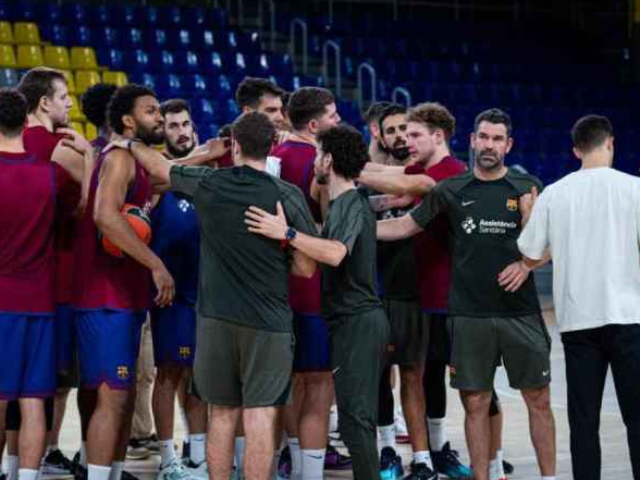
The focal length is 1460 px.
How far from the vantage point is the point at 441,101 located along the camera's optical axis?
24.4 meters

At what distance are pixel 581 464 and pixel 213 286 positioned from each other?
6.78 ft

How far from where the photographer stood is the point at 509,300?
312 inches

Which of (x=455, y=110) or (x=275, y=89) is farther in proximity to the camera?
(x=455, y=110)

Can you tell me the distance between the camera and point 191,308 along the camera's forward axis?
8645 mm

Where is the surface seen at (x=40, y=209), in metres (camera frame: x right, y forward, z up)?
(-1.41, 7.32, 0.15)

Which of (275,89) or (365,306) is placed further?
(275,89)

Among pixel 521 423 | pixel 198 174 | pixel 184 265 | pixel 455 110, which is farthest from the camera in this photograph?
pixel 455 110

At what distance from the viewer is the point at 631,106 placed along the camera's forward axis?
88.6 ft

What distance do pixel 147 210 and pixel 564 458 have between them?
3373 mm

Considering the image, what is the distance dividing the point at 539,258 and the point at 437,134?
1.36 m

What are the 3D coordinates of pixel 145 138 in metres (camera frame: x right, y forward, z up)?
(-0.92, 7.67, 0.53)

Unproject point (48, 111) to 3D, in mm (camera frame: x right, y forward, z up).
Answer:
(-1477, 7892, 699)

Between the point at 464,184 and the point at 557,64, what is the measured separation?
20.0m

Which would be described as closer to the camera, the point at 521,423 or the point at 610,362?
the point at 610,362

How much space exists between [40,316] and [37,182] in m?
0.68

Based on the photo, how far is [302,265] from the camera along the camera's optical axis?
7.23 metres

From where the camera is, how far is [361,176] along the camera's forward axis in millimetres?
8115

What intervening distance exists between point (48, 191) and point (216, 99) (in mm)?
14826

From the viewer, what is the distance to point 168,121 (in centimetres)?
857

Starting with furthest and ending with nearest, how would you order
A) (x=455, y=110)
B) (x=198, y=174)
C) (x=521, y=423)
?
(x=455, y=110)
(x=521, y=423)
(x=198, y=174)

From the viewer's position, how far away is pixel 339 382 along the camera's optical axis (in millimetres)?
7382

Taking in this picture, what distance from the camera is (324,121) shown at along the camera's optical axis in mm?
8230
